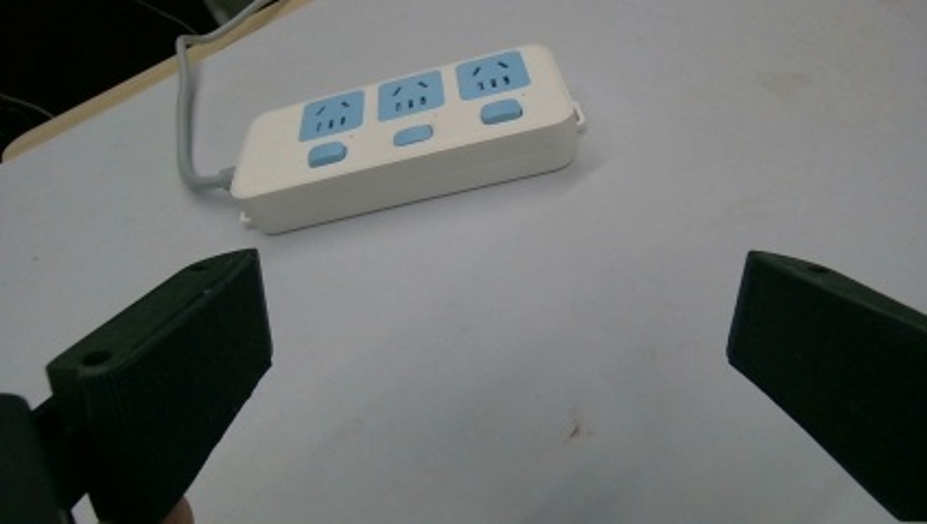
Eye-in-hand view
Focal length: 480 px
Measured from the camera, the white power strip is 0.217 m away.
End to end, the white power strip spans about 0.165 m.
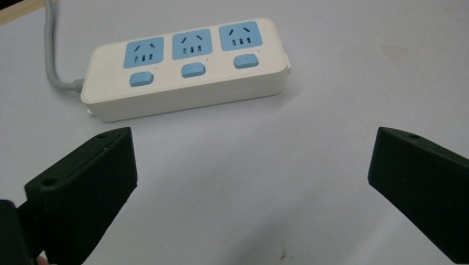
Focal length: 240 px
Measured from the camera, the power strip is 0.191 m away.
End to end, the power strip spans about 0.164 m.
